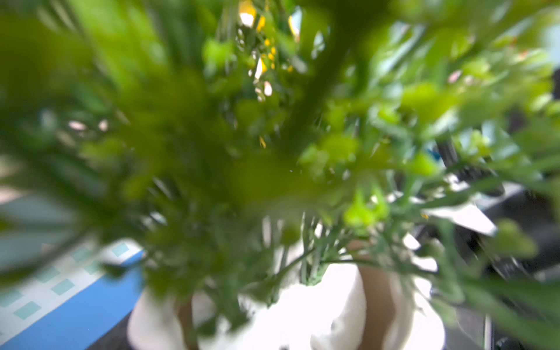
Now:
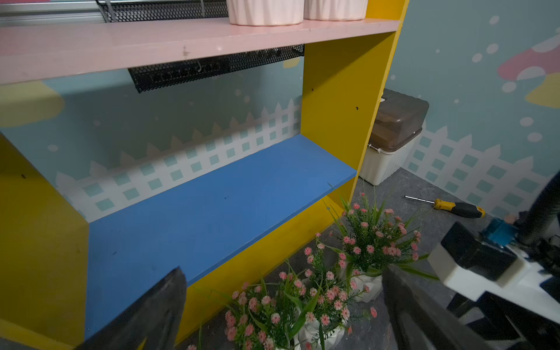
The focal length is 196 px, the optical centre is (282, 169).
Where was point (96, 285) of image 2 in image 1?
out of view
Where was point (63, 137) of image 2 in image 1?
out of view
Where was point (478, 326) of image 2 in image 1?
moved
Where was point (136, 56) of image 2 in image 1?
out of view
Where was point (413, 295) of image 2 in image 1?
on the gripper
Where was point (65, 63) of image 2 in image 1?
out of view
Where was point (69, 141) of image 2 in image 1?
out of view
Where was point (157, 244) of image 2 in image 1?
out of view
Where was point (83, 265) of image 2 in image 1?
out of view
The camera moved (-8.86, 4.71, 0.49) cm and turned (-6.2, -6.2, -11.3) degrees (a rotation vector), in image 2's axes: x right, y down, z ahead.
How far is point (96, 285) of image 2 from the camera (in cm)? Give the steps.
In image 1: out of view, so can't triangulate
Depth ≈ 26.7 cm
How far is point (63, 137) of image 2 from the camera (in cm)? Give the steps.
In image 1: out of view, so can't triangulate
Depth ≈ 40.8 cm
